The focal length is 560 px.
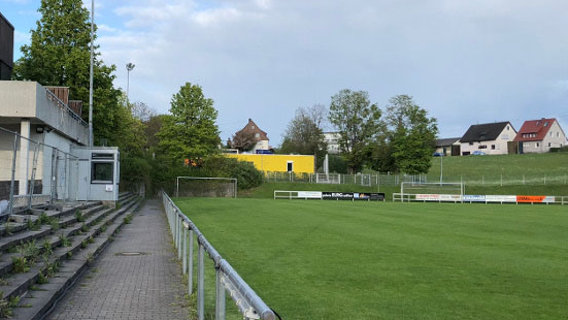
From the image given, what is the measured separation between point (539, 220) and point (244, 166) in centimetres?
3362

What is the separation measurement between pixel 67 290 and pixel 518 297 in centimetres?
657

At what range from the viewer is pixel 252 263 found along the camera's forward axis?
1113cm

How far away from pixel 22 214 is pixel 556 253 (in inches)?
498

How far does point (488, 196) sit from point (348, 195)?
42.2 ft

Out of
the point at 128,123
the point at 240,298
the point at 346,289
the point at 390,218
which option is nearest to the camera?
the point at 240,298

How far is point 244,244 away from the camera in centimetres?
1467

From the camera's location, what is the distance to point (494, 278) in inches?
404

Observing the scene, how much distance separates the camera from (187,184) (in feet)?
175

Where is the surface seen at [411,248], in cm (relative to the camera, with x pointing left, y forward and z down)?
(-317, 1454, 222)

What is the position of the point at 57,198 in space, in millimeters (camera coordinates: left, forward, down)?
(7344, 17415, 1252)

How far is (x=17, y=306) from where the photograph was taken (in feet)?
20.2

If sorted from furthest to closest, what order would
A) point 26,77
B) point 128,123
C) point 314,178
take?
1. point 314,178
2. point 128,123
3. point 26,77

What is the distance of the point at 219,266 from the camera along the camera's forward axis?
4.58m

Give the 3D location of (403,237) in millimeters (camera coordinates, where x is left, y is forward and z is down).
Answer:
(-3519, 17263, 2334)

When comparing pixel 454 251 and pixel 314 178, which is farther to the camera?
pixel 314 178

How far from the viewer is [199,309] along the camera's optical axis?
5.92m

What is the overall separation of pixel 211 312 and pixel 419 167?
67.6 m

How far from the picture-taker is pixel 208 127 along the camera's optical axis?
5536 centimetres

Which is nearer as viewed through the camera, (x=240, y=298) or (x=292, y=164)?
(x=240, y=298)

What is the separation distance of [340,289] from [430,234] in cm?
1069

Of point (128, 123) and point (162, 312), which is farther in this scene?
point (128, 123)

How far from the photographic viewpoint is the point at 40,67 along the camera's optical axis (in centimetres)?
3494
